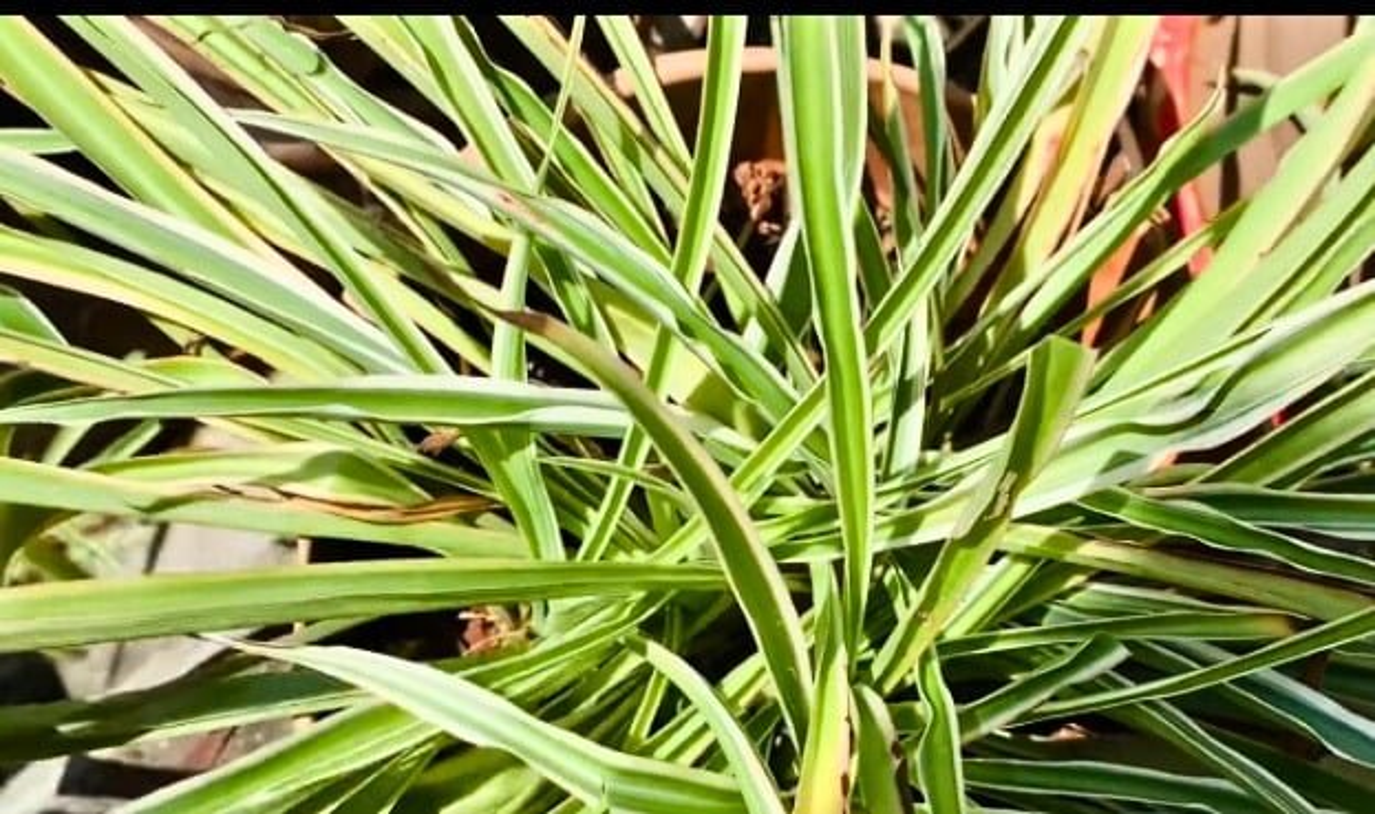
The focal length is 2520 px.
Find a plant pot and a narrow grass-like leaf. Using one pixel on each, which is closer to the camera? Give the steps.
Plant pot: pixel (766, 109), depth: about 131.4 cm
Narrow grass-like leaf: pixel (833, 272), depth: about 98.4 cm
Depths: 98.4 < 131.4
Closer to the camera: narrow grass-like leaf
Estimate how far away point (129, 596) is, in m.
0.948
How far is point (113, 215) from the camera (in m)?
1.024
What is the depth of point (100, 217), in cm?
102.7
